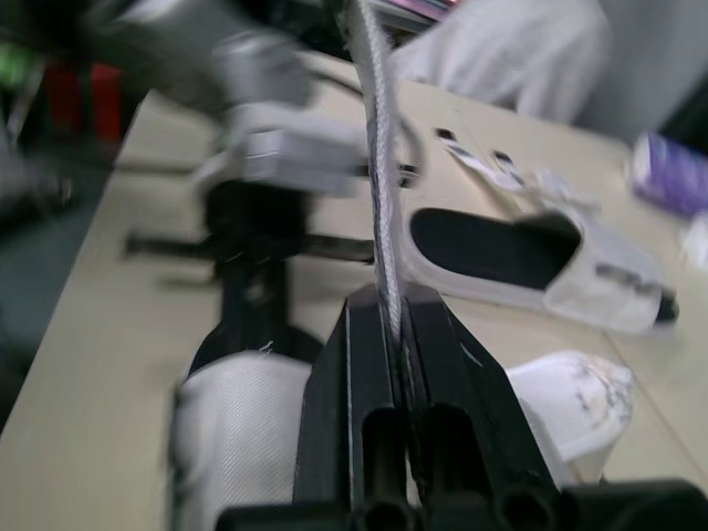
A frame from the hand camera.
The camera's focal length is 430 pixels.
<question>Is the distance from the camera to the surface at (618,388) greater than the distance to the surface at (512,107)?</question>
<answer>No</answer>
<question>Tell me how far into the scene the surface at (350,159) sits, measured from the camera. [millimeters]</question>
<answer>160</answer>
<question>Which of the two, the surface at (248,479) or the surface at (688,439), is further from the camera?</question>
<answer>surface at (688,439)</answer>
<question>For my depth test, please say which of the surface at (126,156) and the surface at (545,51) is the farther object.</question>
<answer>surface at (545,51)</answer>
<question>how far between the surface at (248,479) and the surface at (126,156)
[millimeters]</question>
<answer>266</answer>
